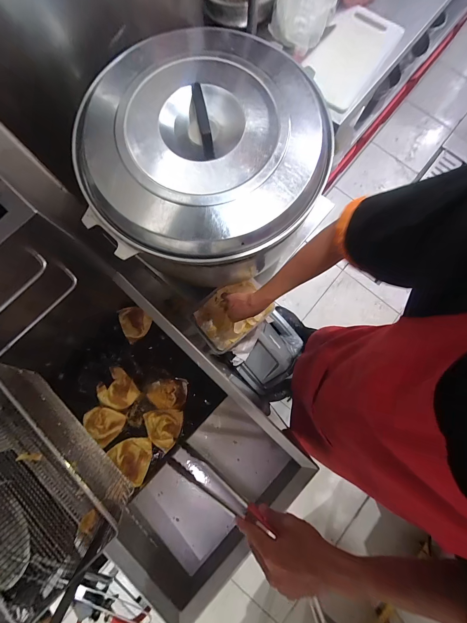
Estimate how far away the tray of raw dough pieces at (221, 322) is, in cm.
80.7
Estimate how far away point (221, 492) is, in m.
0.446
